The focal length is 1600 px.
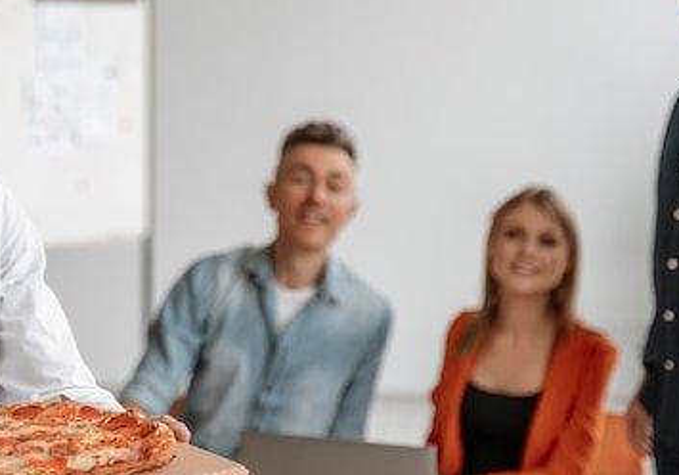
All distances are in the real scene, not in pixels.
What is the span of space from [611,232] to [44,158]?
258 centimetres

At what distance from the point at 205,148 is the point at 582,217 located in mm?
1695

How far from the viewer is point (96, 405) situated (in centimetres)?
194

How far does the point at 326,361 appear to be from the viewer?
369 cm

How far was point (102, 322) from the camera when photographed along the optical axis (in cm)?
726

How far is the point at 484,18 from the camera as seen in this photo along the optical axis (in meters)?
7.06

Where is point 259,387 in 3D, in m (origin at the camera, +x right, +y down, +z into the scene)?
(-0.19, 0.35, 3.71)

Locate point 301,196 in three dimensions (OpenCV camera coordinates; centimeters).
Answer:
(-9, -10, 371)

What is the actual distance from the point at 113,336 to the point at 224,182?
0.87 meters

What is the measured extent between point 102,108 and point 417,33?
1625 millimetres

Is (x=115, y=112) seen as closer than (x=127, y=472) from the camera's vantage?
No

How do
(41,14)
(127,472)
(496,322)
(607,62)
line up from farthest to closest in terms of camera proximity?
(607,62), (41,14), (496,322), (127,472)

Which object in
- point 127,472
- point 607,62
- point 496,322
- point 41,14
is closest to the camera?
point 127,472

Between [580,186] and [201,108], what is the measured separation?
1710 millimetres

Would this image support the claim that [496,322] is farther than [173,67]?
No

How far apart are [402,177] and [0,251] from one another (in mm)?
5245

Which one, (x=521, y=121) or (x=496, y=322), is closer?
(x=496, y=322)

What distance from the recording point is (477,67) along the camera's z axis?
23.3ft

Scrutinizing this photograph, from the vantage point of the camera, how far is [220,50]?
7.07 metres

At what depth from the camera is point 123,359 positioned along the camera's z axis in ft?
23.9

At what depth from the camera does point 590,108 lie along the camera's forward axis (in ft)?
23.2

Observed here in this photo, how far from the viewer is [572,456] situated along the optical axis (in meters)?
3.57

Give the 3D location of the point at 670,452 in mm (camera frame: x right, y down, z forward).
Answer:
(692, 450, 3394)
